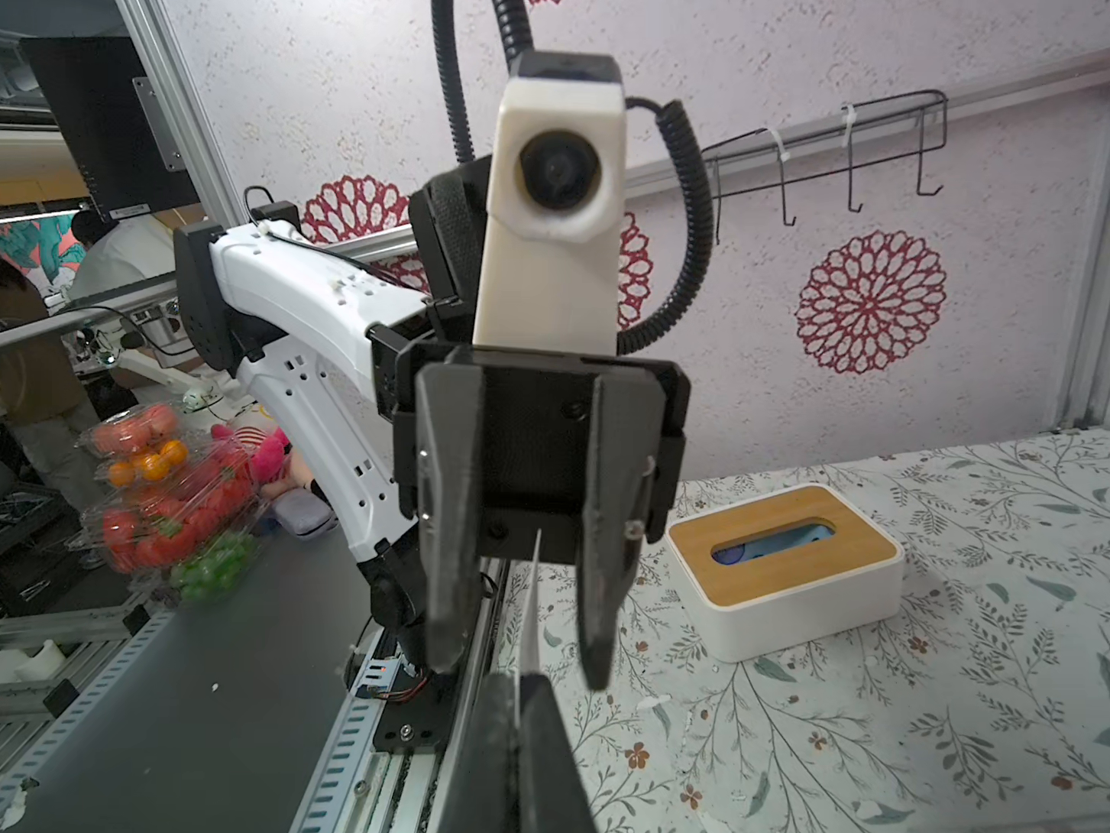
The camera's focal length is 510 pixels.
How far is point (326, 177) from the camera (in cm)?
66.6
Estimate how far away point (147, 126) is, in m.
0.73
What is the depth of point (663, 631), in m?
0.50
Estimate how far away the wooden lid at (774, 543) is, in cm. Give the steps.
True size ~ 17.0 cm
Edges: (689, 569), (862, 518)
Apparent size = sqrt((862 - 689)**2 + (569 - 518)**2) = 180 px
Depth = focal length * true size / apparent size = 510 * 17.0 / 180 = 48.2 cm
